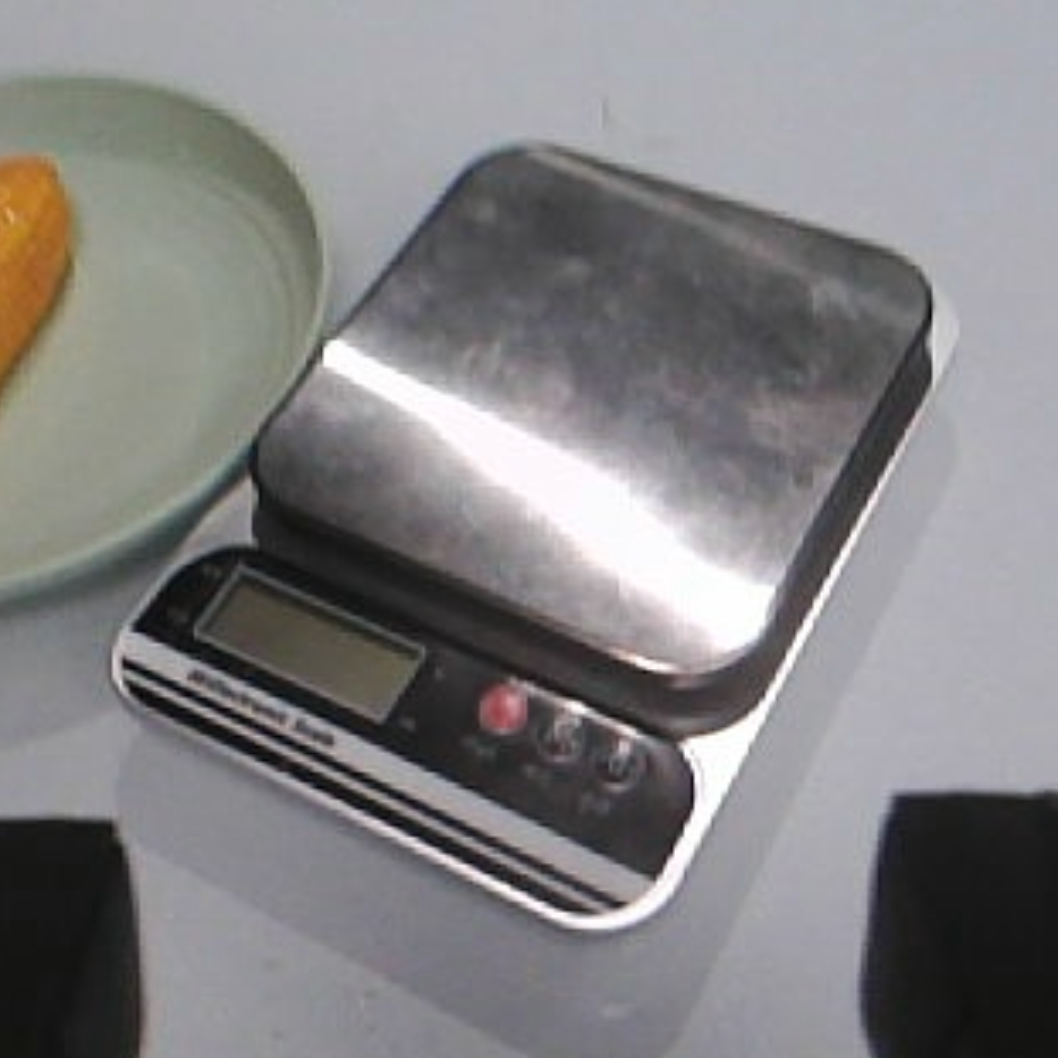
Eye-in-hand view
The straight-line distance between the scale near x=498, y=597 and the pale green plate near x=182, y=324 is 6.2 in.
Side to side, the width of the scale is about 5.5 in.
